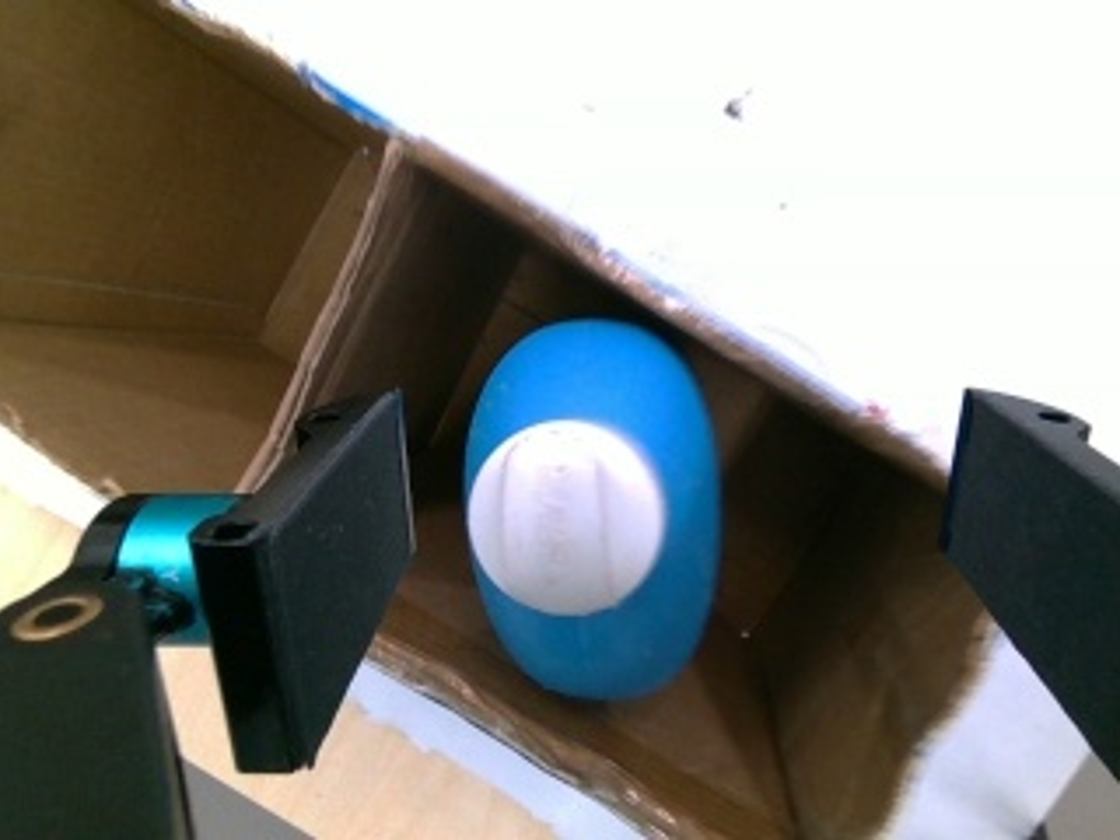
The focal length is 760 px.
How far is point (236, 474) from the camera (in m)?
0.203
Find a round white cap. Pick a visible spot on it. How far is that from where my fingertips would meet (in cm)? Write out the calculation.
Where the fingertips would meet: at (681, 462), depth ≈ 11.2 cm
Round white cap: at (565, 516), depth ≈ 12.1 cm
Ahead = object depth − fingertip depth = 12.1 − 11.2 = 0.9 cm
Right of the fingertips ≈ -1.8 cm
Down from the fingertips ≈ 0.9 cm
Distance = √(ahead² + right² + down²) = √(0.9² + (-1.8)² + 0.9²) = 2.2 cm
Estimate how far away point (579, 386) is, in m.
0.141
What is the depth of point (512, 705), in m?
0.168
